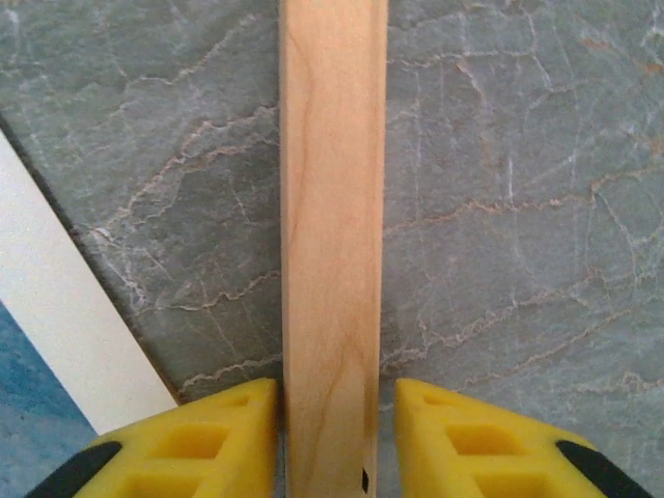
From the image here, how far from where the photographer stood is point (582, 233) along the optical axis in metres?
0.107

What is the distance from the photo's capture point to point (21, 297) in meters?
0.081

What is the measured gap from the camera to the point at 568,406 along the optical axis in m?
0.116

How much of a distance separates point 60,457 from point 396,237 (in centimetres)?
8.9

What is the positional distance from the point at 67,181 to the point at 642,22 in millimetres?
139

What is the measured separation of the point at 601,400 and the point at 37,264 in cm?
14.9

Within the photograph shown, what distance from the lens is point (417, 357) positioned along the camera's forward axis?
4.03 inches

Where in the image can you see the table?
(519, 208)

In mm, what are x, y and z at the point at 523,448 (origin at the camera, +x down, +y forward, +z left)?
(31, 62, -29)

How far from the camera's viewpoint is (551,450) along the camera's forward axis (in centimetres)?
6.1

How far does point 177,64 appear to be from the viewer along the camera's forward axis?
0.264 ft

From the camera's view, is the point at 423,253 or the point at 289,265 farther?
the point at 423,253

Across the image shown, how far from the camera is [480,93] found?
9.5cm

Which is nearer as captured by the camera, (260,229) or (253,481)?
(253,481)

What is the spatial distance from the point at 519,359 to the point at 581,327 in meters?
0.021

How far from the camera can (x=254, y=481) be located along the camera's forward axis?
0.212 ft

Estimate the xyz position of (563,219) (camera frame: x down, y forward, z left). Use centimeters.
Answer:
(-0.7, 10.5, -6.0)

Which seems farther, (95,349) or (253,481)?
(95,349)
